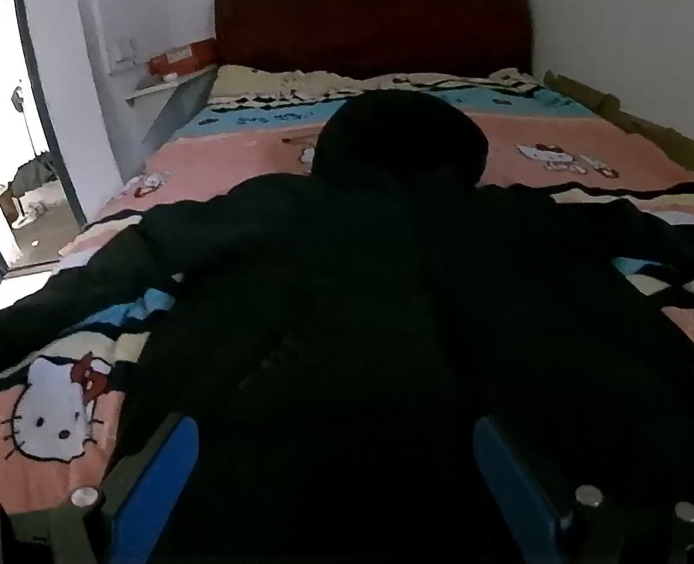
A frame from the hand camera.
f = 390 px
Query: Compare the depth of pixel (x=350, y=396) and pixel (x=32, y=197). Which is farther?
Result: pixel (x=32, y=197)
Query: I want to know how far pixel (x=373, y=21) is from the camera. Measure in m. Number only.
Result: 1.44
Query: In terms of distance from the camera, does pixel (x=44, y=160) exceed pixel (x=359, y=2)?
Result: yes
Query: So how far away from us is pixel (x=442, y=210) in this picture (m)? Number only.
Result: 0.50
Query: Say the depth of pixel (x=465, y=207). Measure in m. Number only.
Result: 0.51
